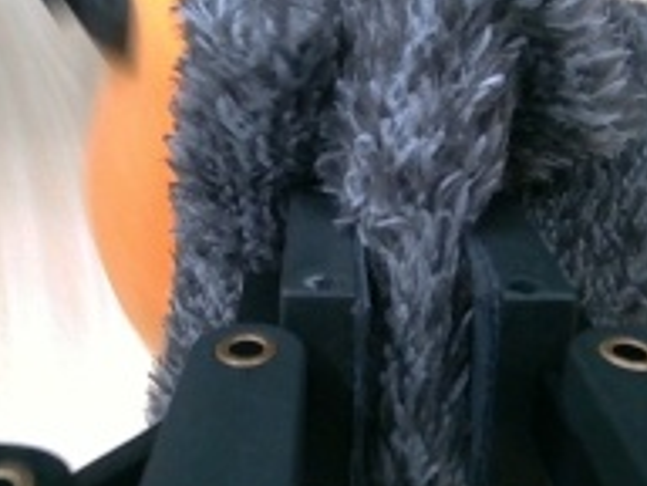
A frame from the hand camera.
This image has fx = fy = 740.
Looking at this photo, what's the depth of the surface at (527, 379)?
7.4 centimetres
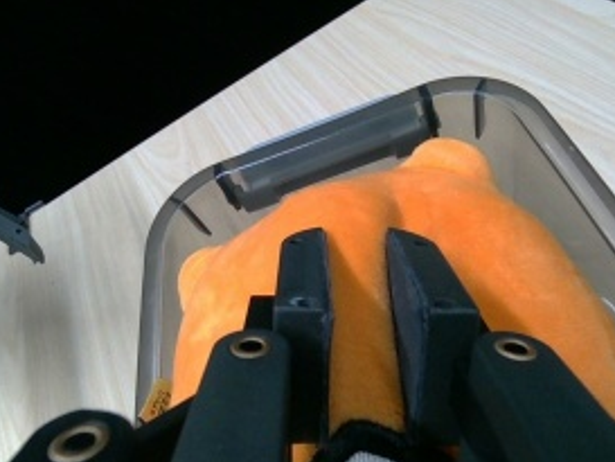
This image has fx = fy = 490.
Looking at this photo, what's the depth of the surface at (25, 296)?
40.7 centimetres
